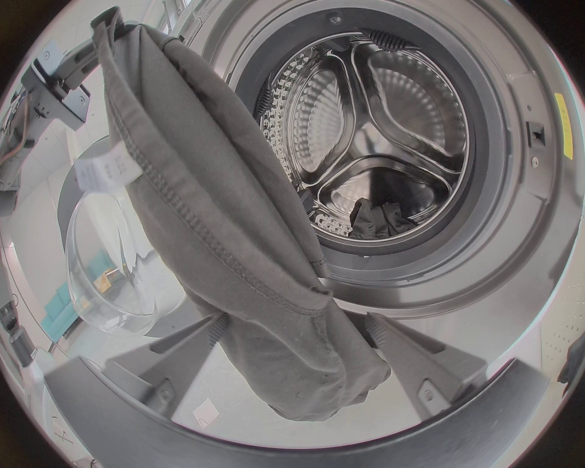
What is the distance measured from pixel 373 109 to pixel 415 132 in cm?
10.6

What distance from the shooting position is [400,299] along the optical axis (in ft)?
0.565

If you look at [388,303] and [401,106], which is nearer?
[388,303]

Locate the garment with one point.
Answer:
[232, 232]

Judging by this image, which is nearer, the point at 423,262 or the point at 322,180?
the point at 423,262

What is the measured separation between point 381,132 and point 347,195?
0.199 metres

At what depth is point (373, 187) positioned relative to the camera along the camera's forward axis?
0.391m

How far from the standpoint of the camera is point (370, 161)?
0.355 m

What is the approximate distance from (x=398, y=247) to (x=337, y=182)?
0.307m

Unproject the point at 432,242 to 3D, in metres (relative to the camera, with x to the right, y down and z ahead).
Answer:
(0.155, 0.011, 0.139)

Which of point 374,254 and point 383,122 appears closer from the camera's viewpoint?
point 374,254

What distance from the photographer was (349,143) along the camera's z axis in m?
0.359

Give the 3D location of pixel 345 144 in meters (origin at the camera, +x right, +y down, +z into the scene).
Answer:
(0.139, -0.229, 0.367)

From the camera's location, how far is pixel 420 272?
0.465 ft

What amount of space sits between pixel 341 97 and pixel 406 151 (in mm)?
199

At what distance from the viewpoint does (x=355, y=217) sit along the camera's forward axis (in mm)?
310

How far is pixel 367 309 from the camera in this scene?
0.700 ft

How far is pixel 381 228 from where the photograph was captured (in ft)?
0.919
